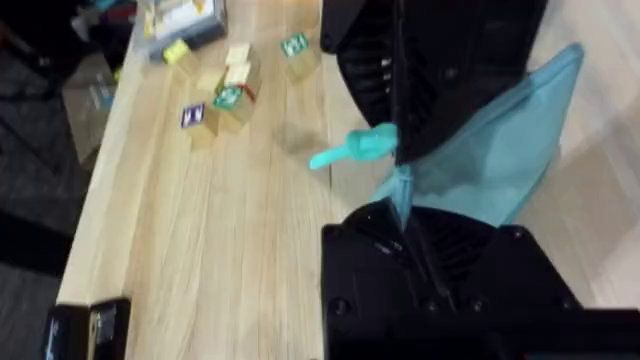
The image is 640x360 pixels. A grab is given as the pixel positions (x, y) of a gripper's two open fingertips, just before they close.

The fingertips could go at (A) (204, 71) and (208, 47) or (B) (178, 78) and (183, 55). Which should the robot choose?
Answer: B

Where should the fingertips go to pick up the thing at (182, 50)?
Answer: [[170, 73], [200, 51]]

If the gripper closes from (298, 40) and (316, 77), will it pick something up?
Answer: Yes

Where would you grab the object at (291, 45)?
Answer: [[281, 71], [321, 49]]

